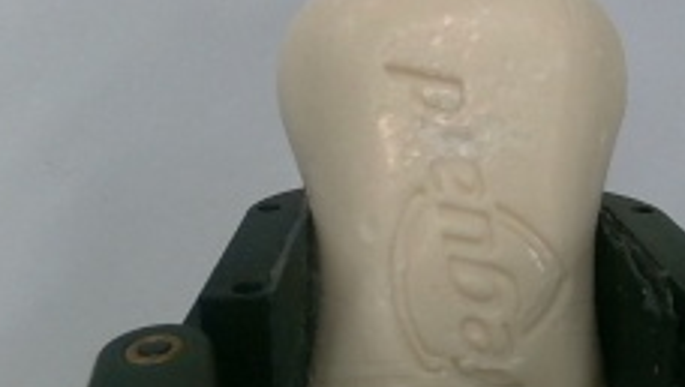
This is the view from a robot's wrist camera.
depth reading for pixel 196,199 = 0.18 m
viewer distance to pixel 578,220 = 0.09 m
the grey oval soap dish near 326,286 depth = Not in view
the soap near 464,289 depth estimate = 0.08 m
